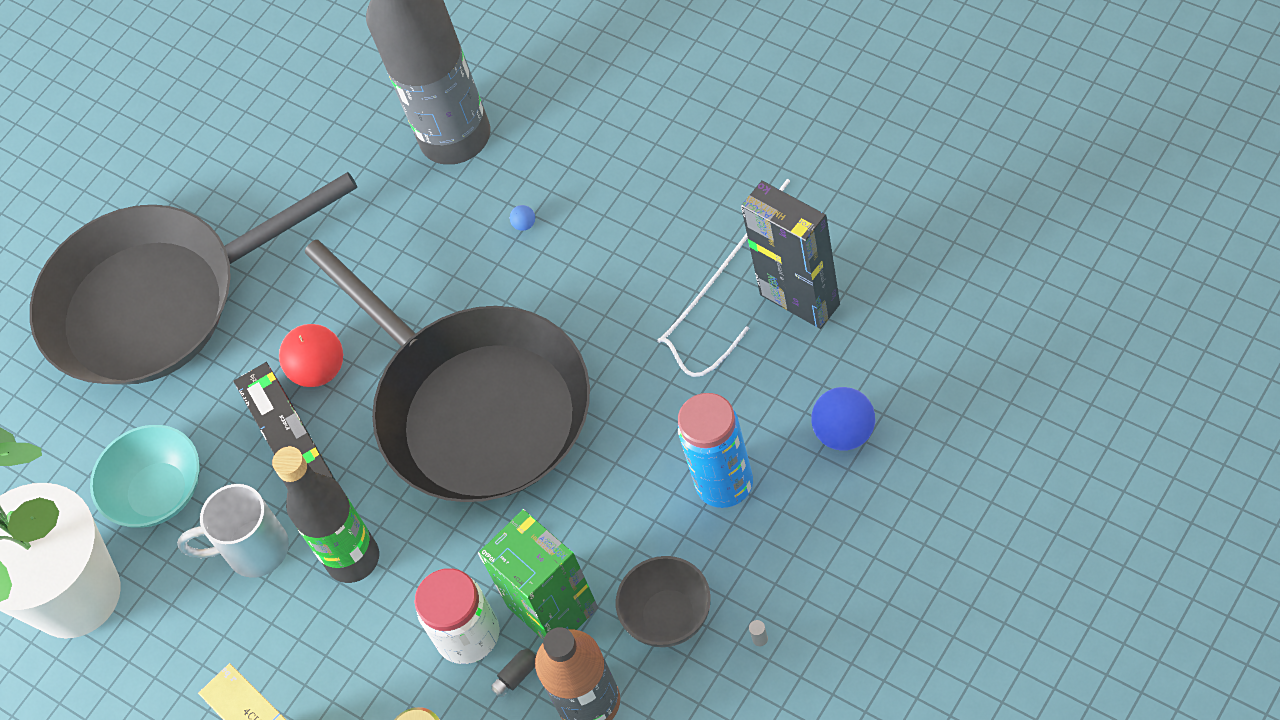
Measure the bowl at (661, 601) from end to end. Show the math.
Physical size ≈ 9.6 cm
Edge pixels: (616, 601), (710, 601)
Size in the image = 710 − 616 = 94 px
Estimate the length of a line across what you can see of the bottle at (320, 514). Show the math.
Physical size ≈ 5.8 cm
Edge pixels: (298, 529), (347, 497)
Size in the image = √((347 − 298)² + (529 − 497)²) = 59 px
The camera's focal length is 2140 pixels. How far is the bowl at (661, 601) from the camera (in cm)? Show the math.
Distance from the camera = focal length × physical size ÷ size in the image = 2140 × 9.6 ÷ 94 = 218.6 cm
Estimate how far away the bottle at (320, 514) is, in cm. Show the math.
Distance from the camera = focal length × physical size ÷ size in the image = 2140 × 5.8 ÷ 59 = 210.4 cm
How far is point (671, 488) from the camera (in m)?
2.264
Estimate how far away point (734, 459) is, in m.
2.160
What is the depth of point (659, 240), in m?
2.421
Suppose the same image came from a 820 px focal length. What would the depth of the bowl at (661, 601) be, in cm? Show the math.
Distance from the camera = focal length × physical size ÷ size in the image = 820 × 9.6 ÷ 94 = 83.7 cm
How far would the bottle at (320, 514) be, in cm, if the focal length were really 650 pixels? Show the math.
Distance from the camera = focal length × physical size ÷ size in the image = 650 × 5.8 ÷ 59 = 63.9 cm
